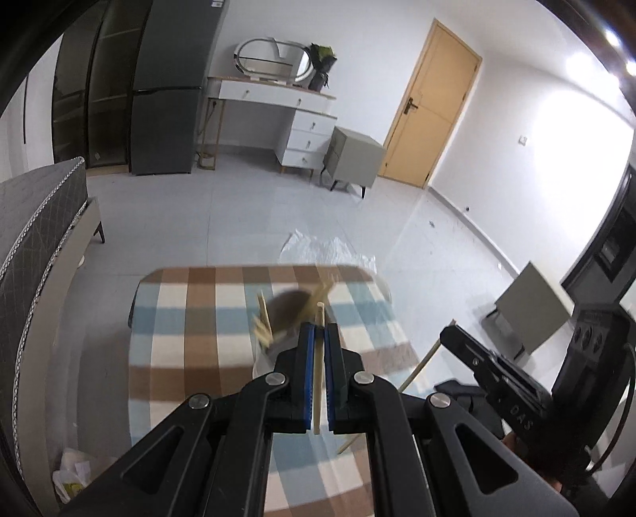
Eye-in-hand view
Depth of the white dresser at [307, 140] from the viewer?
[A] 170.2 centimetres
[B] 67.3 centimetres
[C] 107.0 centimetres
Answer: [A]
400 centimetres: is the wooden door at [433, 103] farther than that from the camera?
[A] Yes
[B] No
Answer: [B]
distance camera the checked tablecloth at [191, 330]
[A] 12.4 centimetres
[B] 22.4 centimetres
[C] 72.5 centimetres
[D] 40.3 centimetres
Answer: [D]
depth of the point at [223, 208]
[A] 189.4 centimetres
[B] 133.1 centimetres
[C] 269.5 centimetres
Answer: [B]
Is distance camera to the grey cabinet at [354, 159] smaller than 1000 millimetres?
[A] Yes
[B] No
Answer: [B]
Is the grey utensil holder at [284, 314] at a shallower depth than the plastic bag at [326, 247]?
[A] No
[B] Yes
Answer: [B]
